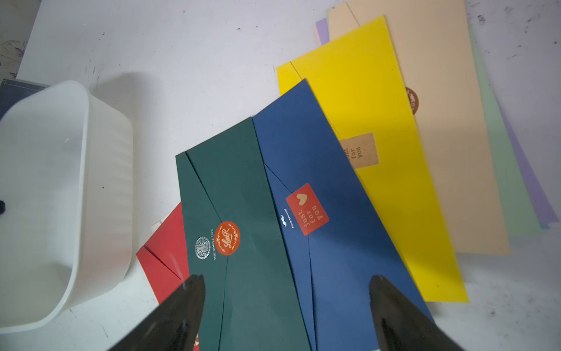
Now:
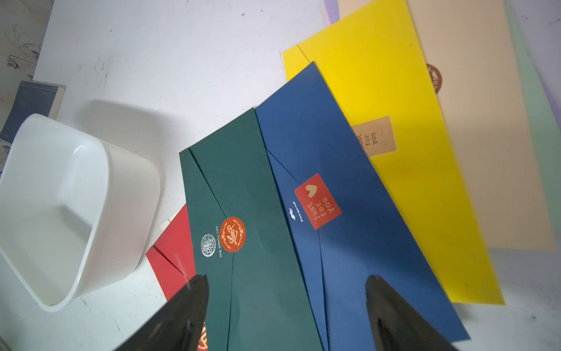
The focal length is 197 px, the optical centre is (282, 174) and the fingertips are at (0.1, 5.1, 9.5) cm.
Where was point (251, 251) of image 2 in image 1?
[245, 255]
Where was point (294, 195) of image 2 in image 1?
[286, 203]
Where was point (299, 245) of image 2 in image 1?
[291, 250]
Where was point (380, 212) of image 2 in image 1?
[364, 220]
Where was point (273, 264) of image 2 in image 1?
[266, 267]
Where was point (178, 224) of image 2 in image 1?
[170, 226]
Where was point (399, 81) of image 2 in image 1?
[382, 101]
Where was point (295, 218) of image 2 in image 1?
[286, 224]
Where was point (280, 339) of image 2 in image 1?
[271, 339]
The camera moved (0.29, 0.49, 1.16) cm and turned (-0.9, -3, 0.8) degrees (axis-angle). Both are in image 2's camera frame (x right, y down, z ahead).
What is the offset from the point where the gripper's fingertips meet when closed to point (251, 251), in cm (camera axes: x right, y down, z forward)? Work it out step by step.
Same point in image 1: (245, 255)
Lens distortion: small
Without the rotation = (245, 255) rotated by (0.9, 3, -0.8) degrees = (257, 251)
Parallax in x = 257 - 251 = 6 px, too small to triangulate
Estimated depth ≈ 18.4 cm
Right of the camera ≈ -2.9 cm
Down from the camera ≈ 6.7 cm
Offset = (right, down, depth) - fingertips = (-2.9, 6.7, 18.4) - (0.1, 5.1, 9.5) = (-3.0, 1.6, 8.9) cm
Between the fingers? no
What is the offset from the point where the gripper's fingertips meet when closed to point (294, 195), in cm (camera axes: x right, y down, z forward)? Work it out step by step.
Same point in image 1: (286, 203)
Lens distortion: small
Without the rotation = (286, 203) rotated by (0.9, 3, -0.8) degrees = (297, 200)
Parallax in y = 200 - 195 = 5 px, too small to triangulate
Estimated depth ≈ 17.8 cm
Right of the camera ≈ 1.2 cm
Down from the camera ≈ 1.8 cm
Offset = (right, down, depth) - fingertips = (1.2, 1.8, 17.8) - (0.1, 5.1, 9.5) = (1.1, -3.3, 8.3) cm
Between the fingers? no
